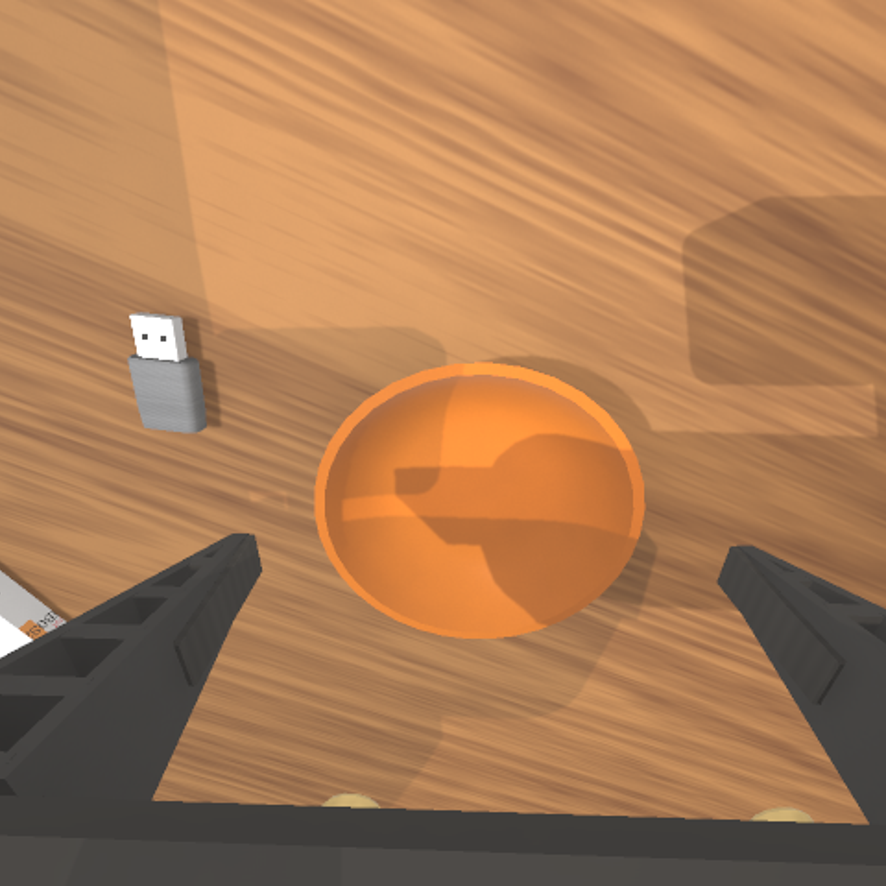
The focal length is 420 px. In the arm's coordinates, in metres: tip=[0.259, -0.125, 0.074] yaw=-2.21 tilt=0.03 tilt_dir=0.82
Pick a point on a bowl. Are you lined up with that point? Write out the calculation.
Bowl: pixel (478, 501)
Spot straight below the gripper: (482, 466)
Error right in the image ≈ 0.000 m
Error up in the image ≈ -0.014 m
Image right, in the arm's axes = (cos(yaw), sin(yaw)) = (cos(-2.21), sin(-2.21)) = (-0.597, -0.803)
Image up, in the arm's axes = (-sin(yaw), cos(yaw)) = (0.803, -0.597)
Move = error right * image right + error up * image up = 0.000 * (-0.597, -0.803) + (-0.014) * (0.803, -0.597) = (-0.011, 0.008) m
Target = tip + move = (0.259, -0.125) + (-0.011, 0.008) = (0.248, -0.117) m
Length of the move = sqrt((-0.011)^2 + 0.008^2) = 0.014 m
Lined up (within 0.02 m)? 0.014 < 0.02, so yes
